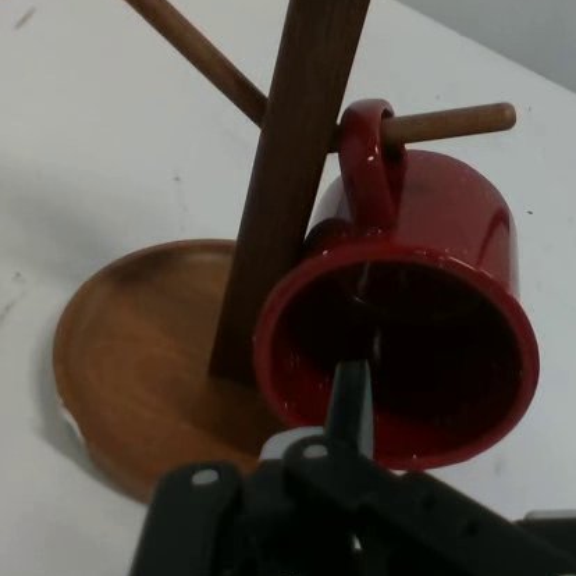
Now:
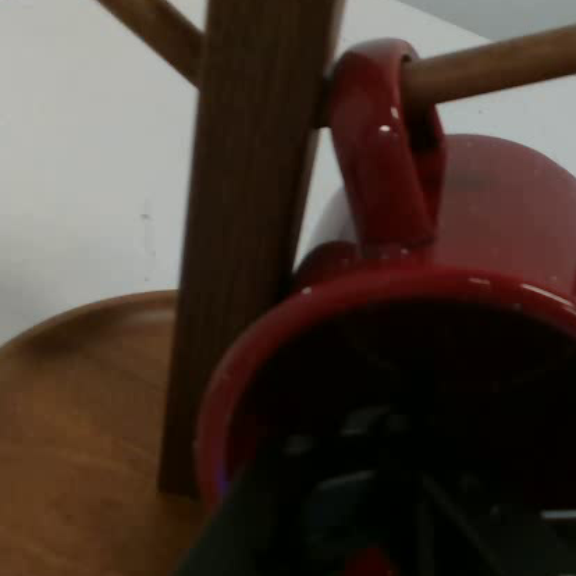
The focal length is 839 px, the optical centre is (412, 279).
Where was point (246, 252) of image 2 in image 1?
[282, 225]
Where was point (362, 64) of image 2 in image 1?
[358, 120]
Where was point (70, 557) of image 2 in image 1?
[154, 411]
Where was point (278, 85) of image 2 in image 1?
[310, 133]
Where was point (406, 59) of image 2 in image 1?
[385, 114]
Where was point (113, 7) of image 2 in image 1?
[211, 78]
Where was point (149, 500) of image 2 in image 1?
[202, 379]
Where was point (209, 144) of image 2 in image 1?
[266, 162]
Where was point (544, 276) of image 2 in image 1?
[456, 250]
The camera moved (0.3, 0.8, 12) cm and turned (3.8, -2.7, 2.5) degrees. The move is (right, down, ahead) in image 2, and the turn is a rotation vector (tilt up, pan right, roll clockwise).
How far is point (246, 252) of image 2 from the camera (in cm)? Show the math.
Match in image 1: (282, 225)
Lens distortion: small
Without the rotation = (282, 225) rotated by (-3.8, 2.7, -2.5) degrees = (321, 286)
Shift in x = 321 - 246 = 75 px
Pixels from centre = 321 - 412 = -91 px
Depth = (focal length * move right - pixels from centre * move ahead) / shift = (839 * 0.3 - (-91) * 12) / 75 = (251.7 - (-1092)) / 75 = 1343.7 / 75 = 17.9 cm
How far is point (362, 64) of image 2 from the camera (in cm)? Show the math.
Match in image 1: (358, 120)
Lens distortion: small
Without the rotation = (358, 120) rotated by (-3.8, 2.7, -2.5) degrees = (392, 179)
Shift in y = 179 - 64 = 115 px
Pixels from centre = 179 - 279 = -100 px
Depth = (focal length * move down - pixels from centre * move ahead) / shift = (839 * 0.8 - (-100) * 12) / 115 = (671.2 - (-1200)) / 115 = 1871.2 / 115 = 16.3 cm
